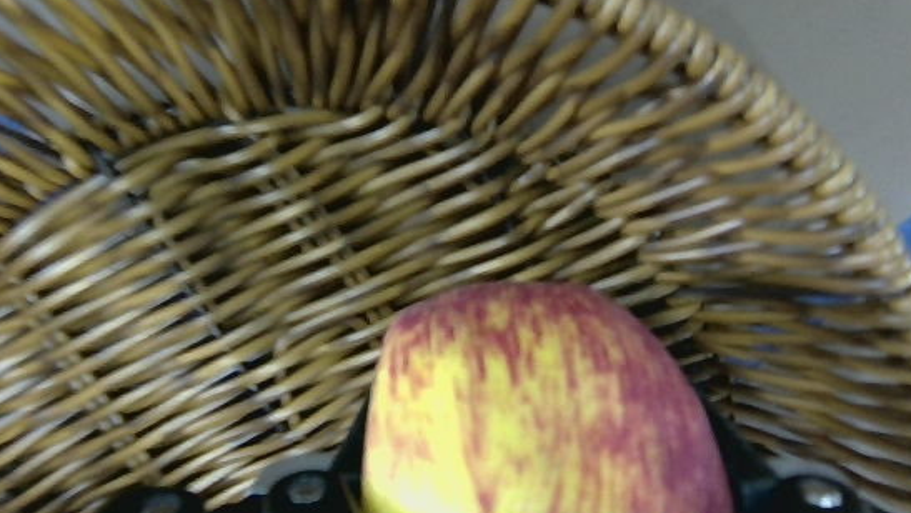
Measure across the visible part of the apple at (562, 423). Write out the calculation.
Real size ≈ 5.5 cm
Opposite edges: (367, 423), (708, 423)
Size in the image = 708 - 367 = 341 px
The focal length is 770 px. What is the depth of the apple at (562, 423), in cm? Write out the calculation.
Distance from the camera = focal length × real size / size in the image = 770 × 5.5 / 341 = 12.4 cm
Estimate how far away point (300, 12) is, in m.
0.156
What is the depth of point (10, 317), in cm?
17.6
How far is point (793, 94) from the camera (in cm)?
19.6
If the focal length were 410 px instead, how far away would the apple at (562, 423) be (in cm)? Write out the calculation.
Distance from the camera = focal length × real size / size in the image = 410 × 5.5 / 341 = 6.6 cm
